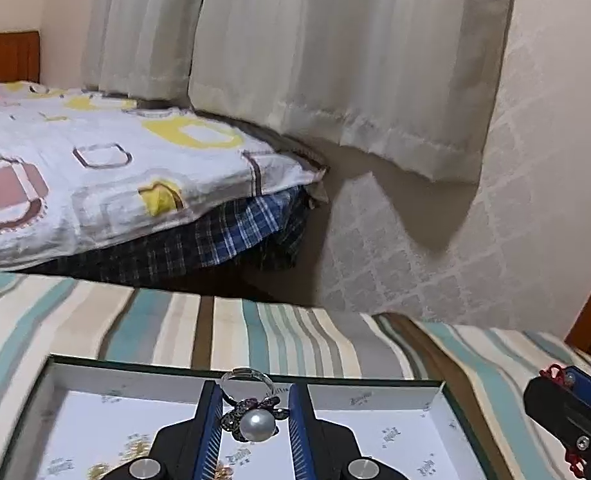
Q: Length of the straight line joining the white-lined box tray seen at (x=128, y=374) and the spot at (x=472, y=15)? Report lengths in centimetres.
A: 80.9 centimetres
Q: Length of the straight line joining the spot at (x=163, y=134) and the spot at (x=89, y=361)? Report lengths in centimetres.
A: 73.3 centimetres
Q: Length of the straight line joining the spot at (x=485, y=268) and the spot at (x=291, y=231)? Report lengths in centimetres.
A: 49.8 centimetres
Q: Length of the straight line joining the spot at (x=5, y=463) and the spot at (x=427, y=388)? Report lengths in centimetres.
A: 32.6 centimetres
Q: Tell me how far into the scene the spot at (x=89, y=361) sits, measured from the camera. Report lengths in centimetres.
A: 25.1 centimetres
